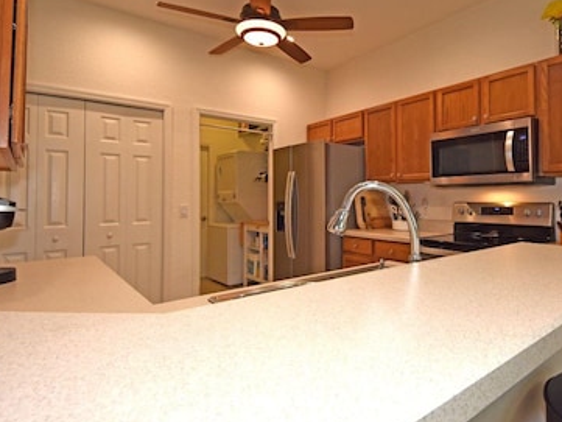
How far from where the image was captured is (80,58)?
3.31 metres

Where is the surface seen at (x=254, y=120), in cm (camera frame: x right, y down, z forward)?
(-25, -99, 412)

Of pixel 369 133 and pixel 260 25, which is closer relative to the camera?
pixel 260 25

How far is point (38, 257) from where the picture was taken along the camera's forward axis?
3.29 metres

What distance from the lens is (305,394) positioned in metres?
0.41

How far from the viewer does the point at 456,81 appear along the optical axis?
10.4ft

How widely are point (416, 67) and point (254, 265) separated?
307 cm

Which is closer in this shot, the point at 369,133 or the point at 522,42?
the point at 522,42

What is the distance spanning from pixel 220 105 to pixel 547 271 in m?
3.50

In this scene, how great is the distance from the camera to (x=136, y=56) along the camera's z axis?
353 cm

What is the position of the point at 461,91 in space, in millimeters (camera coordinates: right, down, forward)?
(1471, -972, 2836)

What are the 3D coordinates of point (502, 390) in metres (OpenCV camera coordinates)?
(0.29, 0.23, 0.47)

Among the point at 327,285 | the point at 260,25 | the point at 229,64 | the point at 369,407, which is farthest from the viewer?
the point at 229,64

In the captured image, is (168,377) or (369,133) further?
(369,133)

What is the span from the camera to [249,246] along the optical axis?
514 centimetres

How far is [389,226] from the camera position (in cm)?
381

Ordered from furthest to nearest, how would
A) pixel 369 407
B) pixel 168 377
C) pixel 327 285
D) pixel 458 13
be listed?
pixel 458 13 → pixel 327 285 → pixel 168 377 → pixel 369 407

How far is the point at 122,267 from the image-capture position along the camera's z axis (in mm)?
3596

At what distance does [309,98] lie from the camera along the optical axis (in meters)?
4.55

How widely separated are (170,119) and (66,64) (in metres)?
0.87

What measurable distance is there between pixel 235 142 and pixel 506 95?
4321 mm

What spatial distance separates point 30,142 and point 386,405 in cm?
357

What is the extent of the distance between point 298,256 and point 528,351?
10.9 ft
